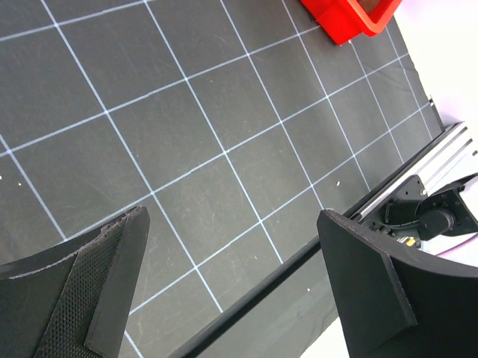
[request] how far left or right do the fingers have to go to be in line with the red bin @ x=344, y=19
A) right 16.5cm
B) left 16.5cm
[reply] A)
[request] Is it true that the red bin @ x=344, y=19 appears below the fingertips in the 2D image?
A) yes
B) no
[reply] B)
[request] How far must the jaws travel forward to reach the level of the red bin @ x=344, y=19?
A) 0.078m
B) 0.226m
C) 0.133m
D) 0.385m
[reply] D)
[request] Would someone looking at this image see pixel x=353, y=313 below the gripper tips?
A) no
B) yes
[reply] B)
